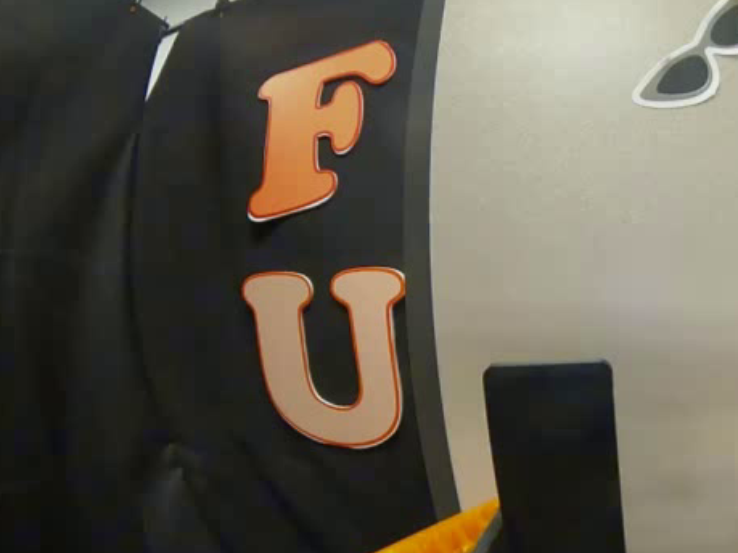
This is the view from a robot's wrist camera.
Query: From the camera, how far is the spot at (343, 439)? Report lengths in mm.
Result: around 773 mm
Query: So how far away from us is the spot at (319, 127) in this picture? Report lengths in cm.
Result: around 83 cm
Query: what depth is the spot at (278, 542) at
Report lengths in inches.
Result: around 33 in
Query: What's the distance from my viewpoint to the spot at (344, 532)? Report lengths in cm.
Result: around 79 cm
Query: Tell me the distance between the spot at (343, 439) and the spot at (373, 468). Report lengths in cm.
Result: around 7 cm
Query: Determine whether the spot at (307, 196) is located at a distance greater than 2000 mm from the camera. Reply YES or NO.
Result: NO
